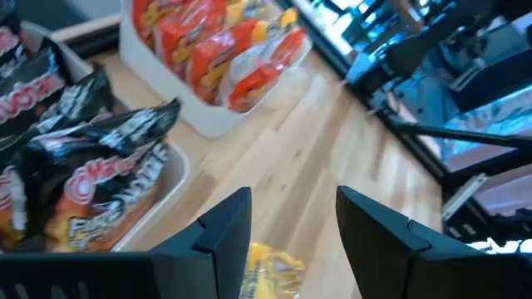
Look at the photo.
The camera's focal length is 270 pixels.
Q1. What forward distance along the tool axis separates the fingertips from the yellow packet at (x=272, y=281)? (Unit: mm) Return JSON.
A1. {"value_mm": 142}

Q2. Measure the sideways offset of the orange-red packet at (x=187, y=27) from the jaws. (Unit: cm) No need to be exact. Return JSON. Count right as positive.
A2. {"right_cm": -11}

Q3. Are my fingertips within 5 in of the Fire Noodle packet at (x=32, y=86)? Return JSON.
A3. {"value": false}

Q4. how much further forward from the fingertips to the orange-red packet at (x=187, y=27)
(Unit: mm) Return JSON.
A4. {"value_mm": 253}

